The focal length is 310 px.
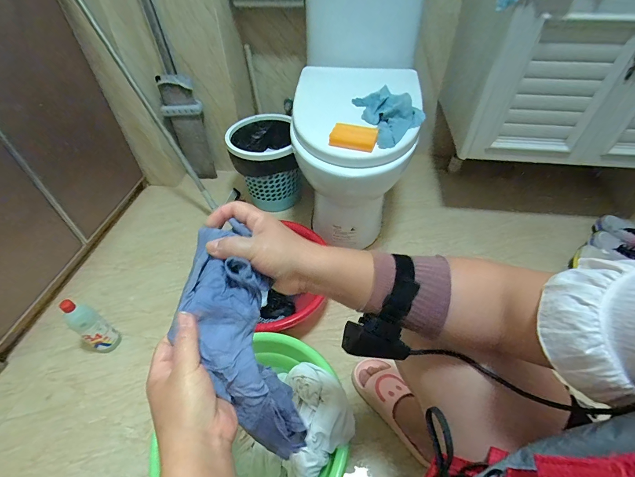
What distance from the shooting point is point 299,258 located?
12.66 inches

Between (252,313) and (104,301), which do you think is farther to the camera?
(104,301)

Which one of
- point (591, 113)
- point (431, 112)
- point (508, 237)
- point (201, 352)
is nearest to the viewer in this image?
point (201, 352)

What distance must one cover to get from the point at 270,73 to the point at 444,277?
1171 mm

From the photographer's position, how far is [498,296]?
1.054 feet

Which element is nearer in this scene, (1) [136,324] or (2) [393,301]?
(2) [393,301]

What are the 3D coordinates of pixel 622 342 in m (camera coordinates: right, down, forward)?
(0.222, 0.075, 0.227)

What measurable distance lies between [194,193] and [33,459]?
852 mm

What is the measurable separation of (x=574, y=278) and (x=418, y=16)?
1.03 metres

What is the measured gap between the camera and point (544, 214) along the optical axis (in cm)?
112.9

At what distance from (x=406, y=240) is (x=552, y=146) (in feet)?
1.56

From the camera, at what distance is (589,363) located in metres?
0.24

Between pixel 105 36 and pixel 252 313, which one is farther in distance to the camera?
pixel 105 36

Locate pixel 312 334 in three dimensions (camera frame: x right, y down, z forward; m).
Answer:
(-0.015, 0.255, 0.831)

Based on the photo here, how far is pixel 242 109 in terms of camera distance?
47.85 inches

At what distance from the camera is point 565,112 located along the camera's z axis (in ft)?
2.62

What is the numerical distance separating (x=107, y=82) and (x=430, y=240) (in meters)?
1.16

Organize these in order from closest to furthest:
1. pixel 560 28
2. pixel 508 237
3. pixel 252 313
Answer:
pixel 252 313 < pixel 560 28 < pixel 508 237

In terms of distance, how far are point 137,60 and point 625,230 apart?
1.62m

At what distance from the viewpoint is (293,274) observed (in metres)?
0.32

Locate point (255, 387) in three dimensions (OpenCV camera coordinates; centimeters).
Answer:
(-6.1, 14.6, 30.6)

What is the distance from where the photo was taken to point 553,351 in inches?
10.06

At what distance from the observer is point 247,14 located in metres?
1.07
